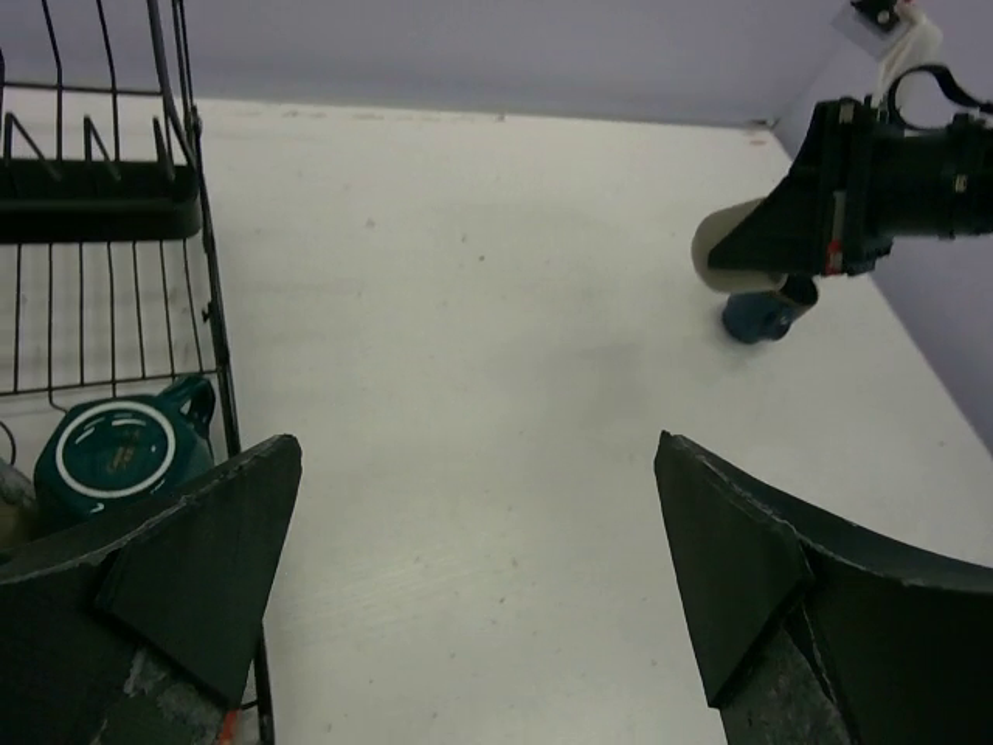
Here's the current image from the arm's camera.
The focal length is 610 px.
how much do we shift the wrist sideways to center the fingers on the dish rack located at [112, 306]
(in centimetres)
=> 27.8 left
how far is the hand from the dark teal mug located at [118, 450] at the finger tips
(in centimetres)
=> 20.6
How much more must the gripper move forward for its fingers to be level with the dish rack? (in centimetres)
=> 25.2
